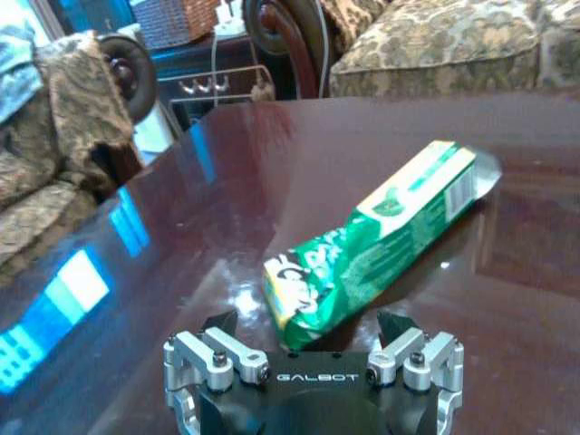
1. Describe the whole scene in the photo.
A crumpled snack package lies on a shiny dark reddish-brown table, just beyond the jaws of a gripper at the bottom edge. Behind the table are patterned upholstered seats with carved dark wood arms. A woven basket and some white cords can be seen in the background.
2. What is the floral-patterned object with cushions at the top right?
A sofa
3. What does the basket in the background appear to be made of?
Woven wicker or a similar material
4. Point (x=276, y=169) farther than point (x=395, y=291) by in centimetres? Round it. Reply in plain English.
Around 19 centimetres, I think.
5. Is the green packet @ (x=375, y=245) farther from the camera than the table @ (x=227, y=162), or is it the other way around? Reply in plain English.
It's the table.
